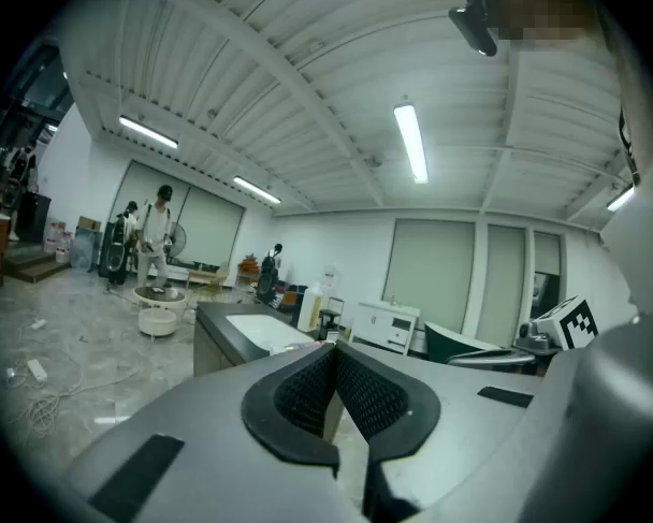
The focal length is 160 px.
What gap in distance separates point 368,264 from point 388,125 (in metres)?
2.587

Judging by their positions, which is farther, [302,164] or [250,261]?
[250,261]

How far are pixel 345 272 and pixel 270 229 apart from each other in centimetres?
337.0

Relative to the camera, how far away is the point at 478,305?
2143 millimetres

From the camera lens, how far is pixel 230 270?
4699mm

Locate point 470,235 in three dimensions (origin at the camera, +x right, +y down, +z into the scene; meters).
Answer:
(2.787, -0.516, 2.487)

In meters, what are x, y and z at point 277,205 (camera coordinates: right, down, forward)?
(-1.628, -1.862, 5.156)

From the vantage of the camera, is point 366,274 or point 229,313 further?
point 366,274

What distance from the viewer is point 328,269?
380.4cm

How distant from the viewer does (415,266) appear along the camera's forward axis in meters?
2.986

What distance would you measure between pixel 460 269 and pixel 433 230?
93.8 cm

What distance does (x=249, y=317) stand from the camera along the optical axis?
852 mm

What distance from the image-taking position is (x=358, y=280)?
138.48 inches

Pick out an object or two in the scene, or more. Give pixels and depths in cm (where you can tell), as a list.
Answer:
- small round table (157, 309)
- white cabinet (389, 327): 242.8 cm

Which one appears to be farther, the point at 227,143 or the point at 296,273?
the point at 296,273

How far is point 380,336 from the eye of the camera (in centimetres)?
246.1

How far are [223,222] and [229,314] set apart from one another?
15.507 ft

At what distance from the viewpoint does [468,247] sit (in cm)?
248.1
